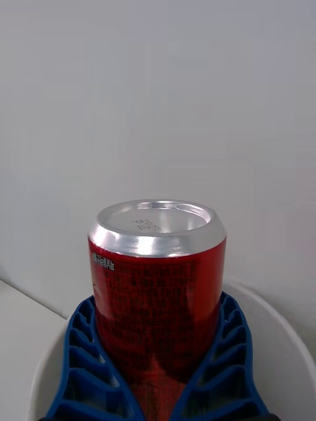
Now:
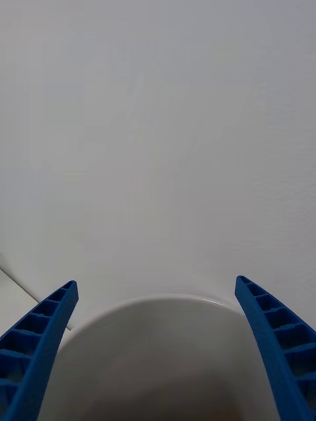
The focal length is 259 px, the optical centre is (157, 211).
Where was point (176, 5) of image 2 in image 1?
[133, 30]
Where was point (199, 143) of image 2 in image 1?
[166, 142]
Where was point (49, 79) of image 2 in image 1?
[29, 95]
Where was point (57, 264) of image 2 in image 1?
[55, 263]
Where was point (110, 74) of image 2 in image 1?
[84, 89]
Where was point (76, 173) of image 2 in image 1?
[63, 178]
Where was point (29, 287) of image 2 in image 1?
[31, 289]
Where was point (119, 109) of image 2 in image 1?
[96, 118]
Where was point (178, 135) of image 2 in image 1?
[148, 137]
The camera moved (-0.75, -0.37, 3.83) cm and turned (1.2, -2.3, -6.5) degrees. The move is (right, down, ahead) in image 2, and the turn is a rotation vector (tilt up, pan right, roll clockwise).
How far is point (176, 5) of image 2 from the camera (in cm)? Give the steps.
Match in image 1: (133, 30)
Lens distortion: small
Without the rotation = (133, 30) rotated by (-1.2, 2.3, 6.5) degrees = (164, 37)
Disparity in y = 37 - 5 = 32 px
Pixels from centre = 37 - 211 = -174 px
Depth = (focal length * move down - pixels from centre * move ahead) / disparity = (259 * (-0.37) - (-174) * 3.83) / 32 = (-95.83 - (-666.42)) / 32 = 570.59 / 32 = 17.8 cm
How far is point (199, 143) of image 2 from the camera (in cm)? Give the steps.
Match in image 1: (166, 142)
Lens distortion: small
Without the rotation = (166, 142) rotated by (-1.2, 2.3, 6.5) degrees = (184, 150)
Disparity in x = 184 - 199 = -15 px
Pixels from centre = 184 - 157 = 27 px
Depth = (focal length * move right - pixels from centre * move ahead) / disparity = (259 * (-0.75) - 27 * 3.83) / (-15) = (-194.25 - 103.41) / (-15) = -297.66 / (-15) = 19.8 cm
